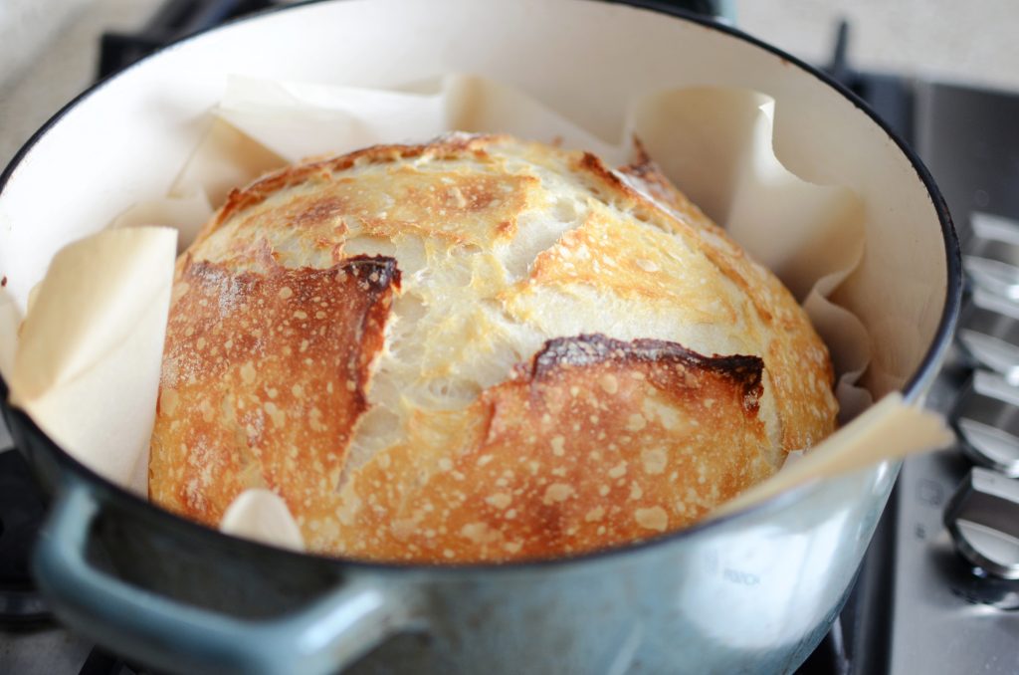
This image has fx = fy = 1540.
Report the longest visible dimension of the bread loaf at (475, 353).
=> 20.0 centimeters.
what is distance of the bread loaf at (475, 353) to the camera
=> 45.8 centimeters.
